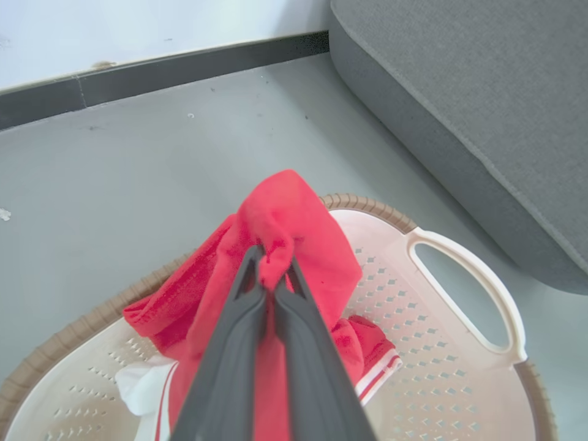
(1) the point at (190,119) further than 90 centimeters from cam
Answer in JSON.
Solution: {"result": false}
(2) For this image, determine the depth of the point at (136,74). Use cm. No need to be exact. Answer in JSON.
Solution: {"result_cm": 38}
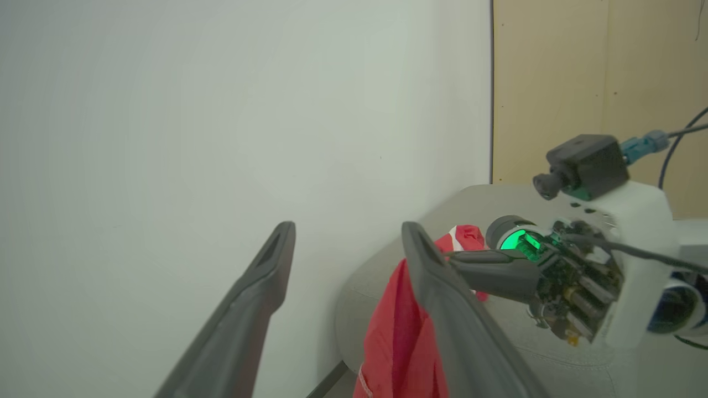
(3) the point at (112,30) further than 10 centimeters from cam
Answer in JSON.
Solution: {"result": true}
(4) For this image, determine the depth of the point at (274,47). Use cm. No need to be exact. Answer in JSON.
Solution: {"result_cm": 54}
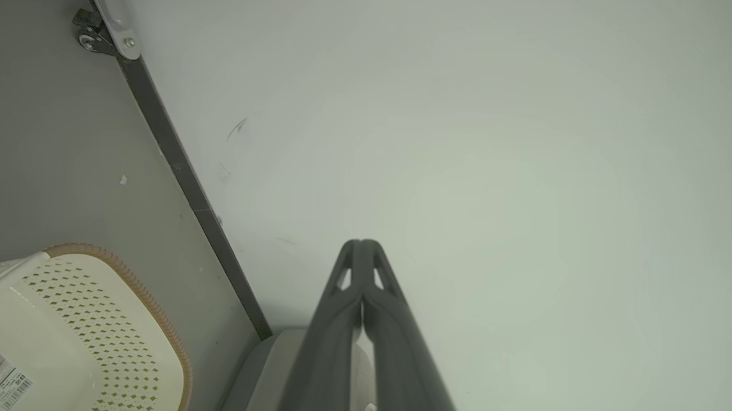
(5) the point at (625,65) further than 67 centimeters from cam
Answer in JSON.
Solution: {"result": false}
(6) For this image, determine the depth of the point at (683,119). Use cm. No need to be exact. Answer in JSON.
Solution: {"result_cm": 40}
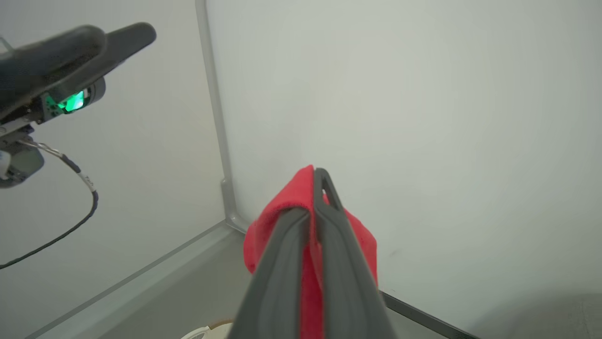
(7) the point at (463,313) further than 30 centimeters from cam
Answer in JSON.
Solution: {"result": true}
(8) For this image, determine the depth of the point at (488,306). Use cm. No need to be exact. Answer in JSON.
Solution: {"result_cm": 47}
